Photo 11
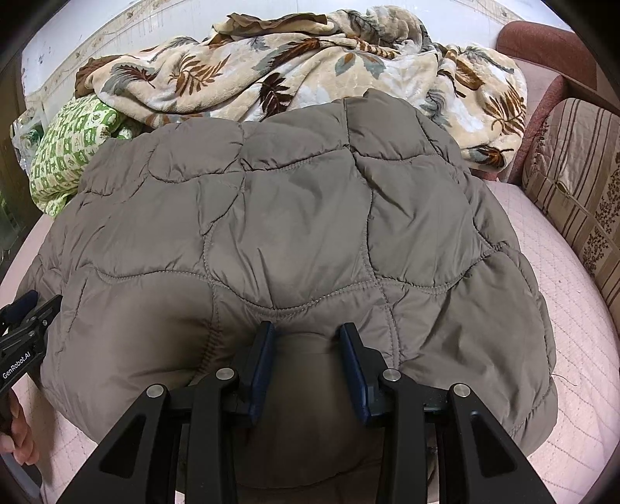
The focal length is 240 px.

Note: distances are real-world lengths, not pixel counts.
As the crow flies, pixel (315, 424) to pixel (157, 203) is 164 mm.
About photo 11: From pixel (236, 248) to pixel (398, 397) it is 105 mm.
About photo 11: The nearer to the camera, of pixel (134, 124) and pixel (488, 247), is pixel (488, 247).
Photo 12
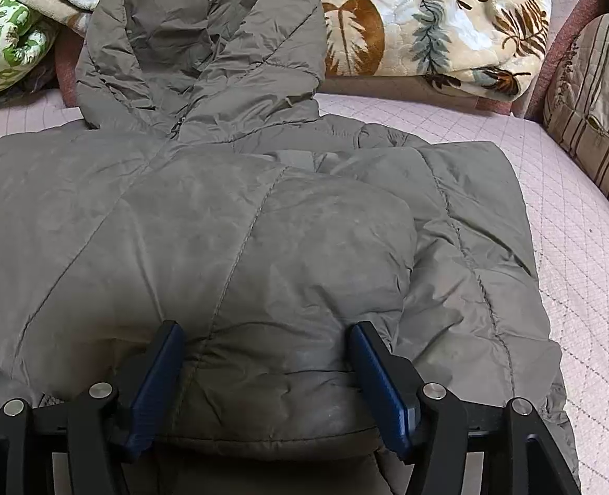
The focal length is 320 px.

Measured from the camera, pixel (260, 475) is 96 mm away.
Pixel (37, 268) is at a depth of 103 mm.
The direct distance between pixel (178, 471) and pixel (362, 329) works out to 87 mm.
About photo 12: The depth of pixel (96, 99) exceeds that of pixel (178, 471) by 148 mm.
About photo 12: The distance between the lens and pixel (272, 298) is 110 mm.
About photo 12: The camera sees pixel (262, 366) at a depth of 102 mm.
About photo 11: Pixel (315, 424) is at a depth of 91 mm.
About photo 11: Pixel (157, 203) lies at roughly 138 mm from the camera.
